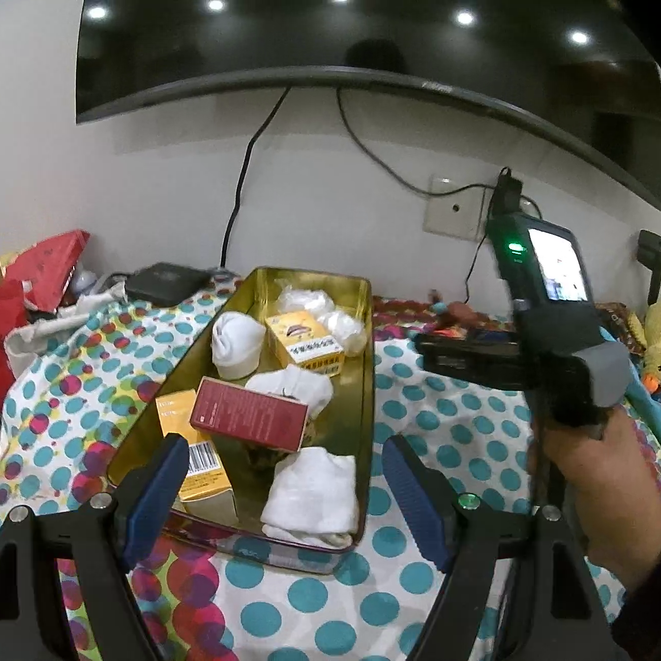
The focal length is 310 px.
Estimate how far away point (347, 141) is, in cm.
35.5
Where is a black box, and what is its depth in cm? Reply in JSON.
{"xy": [166, 280], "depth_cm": 45.3}
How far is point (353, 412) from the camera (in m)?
0.278
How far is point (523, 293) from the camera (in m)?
0.134
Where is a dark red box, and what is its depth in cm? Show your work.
Position in the image: (249, 415)
Edge pixels: (194, 402), (304, 431)
Apparent span = √((304 - 194)² + (431 - 402)²) = 114 px
Real span ≈ 6.2 cm
Depth = focal length × real span / apparent span = 310 × 6.2 / 114 = 16.9 cm
